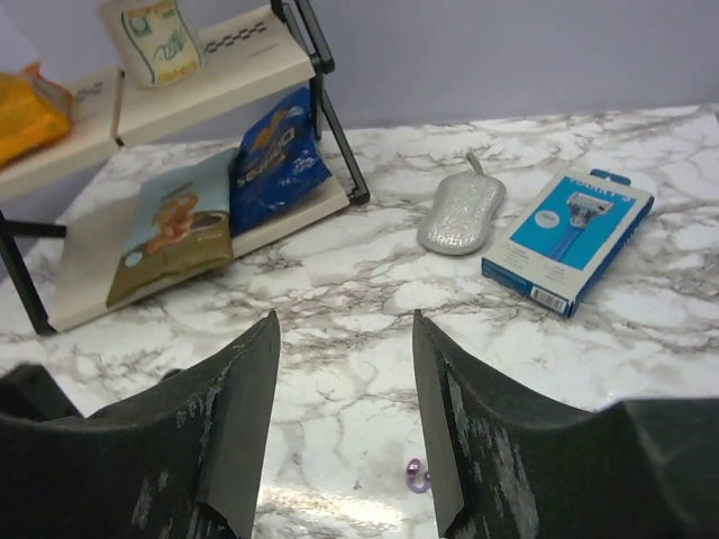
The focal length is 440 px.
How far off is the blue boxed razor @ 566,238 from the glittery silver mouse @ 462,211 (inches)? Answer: 5.4 inches
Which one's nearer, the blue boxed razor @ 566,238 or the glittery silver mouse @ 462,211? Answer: The blue boxed razor
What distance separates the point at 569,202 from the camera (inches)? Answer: 21.3 inches
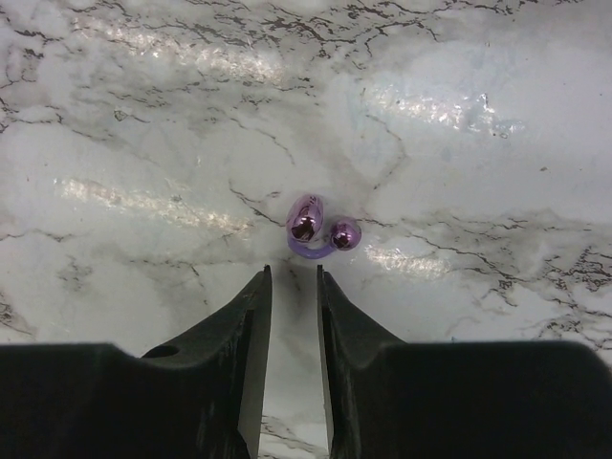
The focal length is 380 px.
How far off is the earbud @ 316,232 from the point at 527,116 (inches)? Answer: 3.6 inches
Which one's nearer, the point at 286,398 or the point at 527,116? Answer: The point at 527,116
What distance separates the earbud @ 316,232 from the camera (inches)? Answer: 5.7 inches
